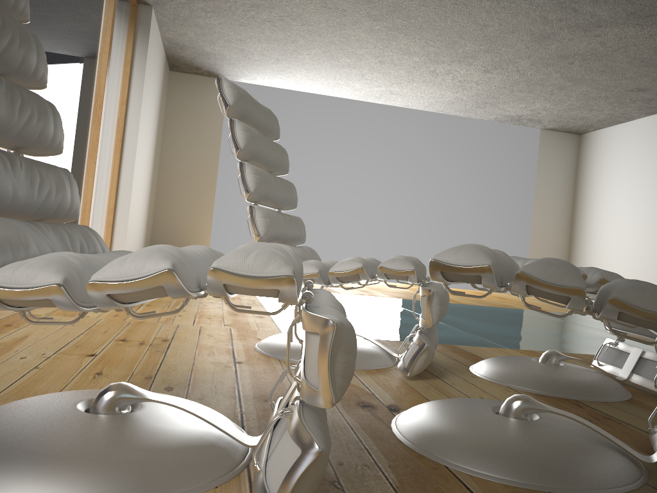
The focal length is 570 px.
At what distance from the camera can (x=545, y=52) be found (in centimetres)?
540

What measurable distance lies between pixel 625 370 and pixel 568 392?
1.43ft

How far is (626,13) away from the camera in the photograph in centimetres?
443

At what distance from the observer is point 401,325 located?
321 centimetres

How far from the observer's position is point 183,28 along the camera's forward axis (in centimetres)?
575

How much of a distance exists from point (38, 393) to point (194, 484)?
0.61 m

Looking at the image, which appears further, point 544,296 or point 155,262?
point 544,296

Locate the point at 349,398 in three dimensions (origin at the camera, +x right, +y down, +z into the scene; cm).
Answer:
(6, 46, 154)

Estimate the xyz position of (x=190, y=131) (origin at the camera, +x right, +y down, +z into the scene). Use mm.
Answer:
(-1783, -1271, 7369)

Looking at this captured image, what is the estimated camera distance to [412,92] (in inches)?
282

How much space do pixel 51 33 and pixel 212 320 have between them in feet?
5.55

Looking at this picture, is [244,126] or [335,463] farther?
[244,126]

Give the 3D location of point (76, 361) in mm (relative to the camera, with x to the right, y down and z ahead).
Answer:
(-726, 379, 1636)

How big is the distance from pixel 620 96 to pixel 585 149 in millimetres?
1916

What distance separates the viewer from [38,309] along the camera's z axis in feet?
8.19

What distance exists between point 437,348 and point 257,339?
32.4 inches

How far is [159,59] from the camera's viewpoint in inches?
242

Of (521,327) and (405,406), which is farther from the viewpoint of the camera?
(521,327)

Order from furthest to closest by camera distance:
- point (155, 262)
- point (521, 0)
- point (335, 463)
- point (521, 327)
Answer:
point (521, 0) > point (521, 327) > point (335, 463) > point (155, 262)

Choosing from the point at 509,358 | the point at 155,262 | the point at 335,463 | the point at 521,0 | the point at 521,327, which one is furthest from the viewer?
the point at 521,0

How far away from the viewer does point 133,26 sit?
519 cm

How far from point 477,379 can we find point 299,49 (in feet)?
15.8

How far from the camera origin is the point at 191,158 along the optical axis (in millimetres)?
7366
